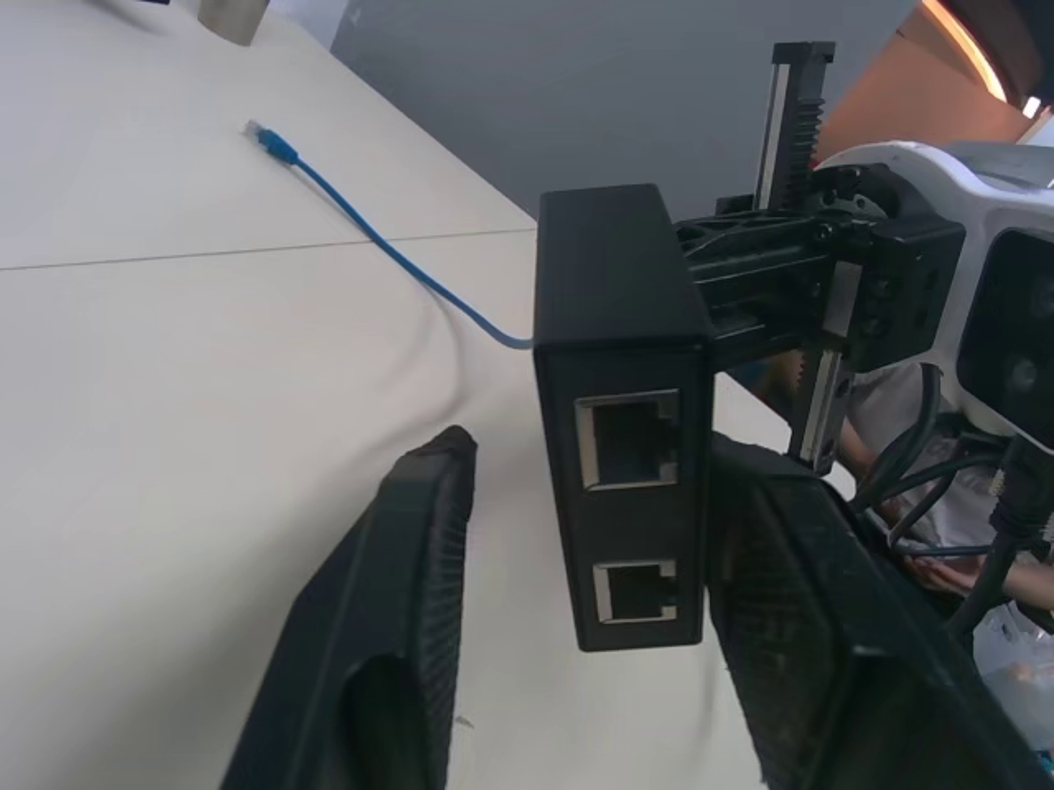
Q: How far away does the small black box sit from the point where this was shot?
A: 0.080 m
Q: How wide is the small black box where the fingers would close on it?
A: 0.021 m
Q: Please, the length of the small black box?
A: 0.077 m
